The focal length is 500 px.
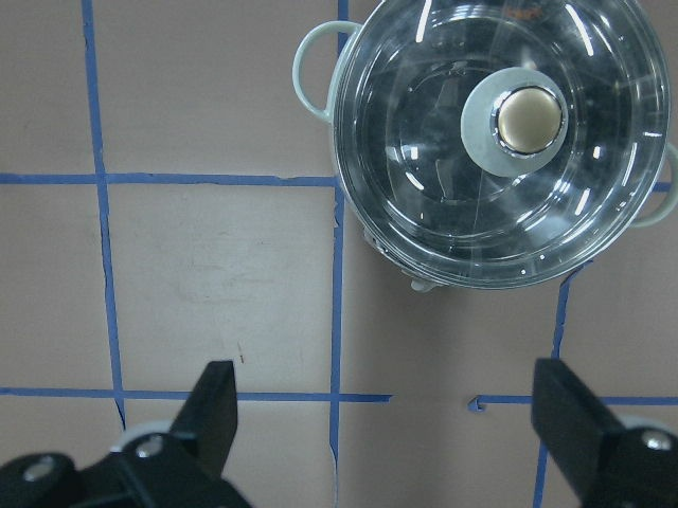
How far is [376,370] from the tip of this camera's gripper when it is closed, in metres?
0.396

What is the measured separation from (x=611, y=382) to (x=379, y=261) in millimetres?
295

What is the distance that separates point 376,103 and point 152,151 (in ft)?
0.797

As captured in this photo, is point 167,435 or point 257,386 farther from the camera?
point 257,386

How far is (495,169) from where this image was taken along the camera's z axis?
0.321 metres

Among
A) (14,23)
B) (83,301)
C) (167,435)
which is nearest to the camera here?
(167,435)

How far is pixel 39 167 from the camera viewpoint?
489 mm

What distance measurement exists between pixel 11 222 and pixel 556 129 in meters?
0.512

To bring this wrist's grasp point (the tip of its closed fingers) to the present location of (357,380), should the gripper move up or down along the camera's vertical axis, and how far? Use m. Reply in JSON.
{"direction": "down", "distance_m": 0.103}

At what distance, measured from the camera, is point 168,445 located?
0.101 m

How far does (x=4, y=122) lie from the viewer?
0.479 m

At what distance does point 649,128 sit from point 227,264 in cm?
39.2

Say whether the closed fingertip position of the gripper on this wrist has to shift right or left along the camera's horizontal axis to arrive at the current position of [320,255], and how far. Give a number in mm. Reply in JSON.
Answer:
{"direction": "left", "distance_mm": 40}

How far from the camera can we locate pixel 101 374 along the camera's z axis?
542 millimetres

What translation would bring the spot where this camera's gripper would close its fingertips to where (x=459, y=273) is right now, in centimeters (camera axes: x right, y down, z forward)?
(7.2, -2.3, 21.2)

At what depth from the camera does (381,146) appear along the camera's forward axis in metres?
0.387

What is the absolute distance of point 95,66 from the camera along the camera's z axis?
468 mm

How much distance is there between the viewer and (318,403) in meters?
0.552

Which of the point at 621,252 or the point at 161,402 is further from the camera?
the point at 161,402

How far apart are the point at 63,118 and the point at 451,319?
43.9cm

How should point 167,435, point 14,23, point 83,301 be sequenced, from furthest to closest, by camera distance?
1. point 83,301
2. point 14,23
3. point 167,435

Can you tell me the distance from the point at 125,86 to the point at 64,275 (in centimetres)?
20.6

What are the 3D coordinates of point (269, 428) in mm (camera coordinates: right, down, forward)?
(-88, 199, 559)

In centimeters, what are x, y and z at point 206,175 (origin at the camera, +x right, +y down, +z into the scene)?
(-14.1, -7.7, 49.2)

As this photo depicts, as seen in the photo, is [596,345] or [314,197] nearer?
[314,197]

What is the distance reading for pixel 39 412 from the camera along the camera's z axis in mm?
552

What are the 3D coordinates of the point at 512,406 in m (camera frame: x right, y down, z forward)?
(0.184, 0.174, 0.555)
